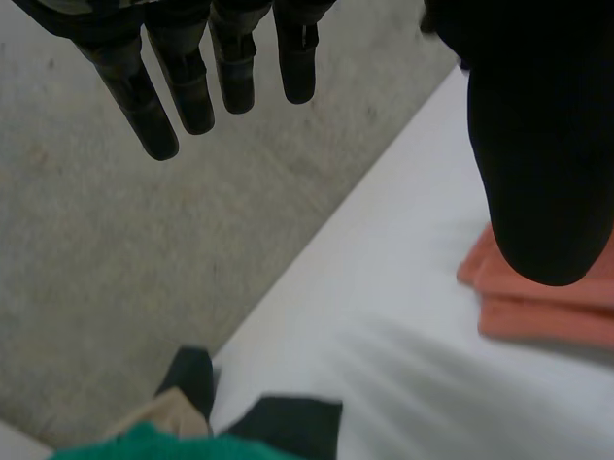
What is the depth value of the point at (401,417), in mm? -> 267 mm
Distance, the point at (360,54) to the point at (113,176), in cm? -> 50.6 cm
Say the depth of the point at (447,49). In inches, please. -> 32.1 in
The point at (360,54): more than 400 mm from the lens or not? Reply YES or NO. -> YES
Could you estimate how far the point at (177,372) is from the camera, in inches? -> 20.9 in
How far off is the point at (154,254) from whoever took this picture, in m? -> 0.621 m
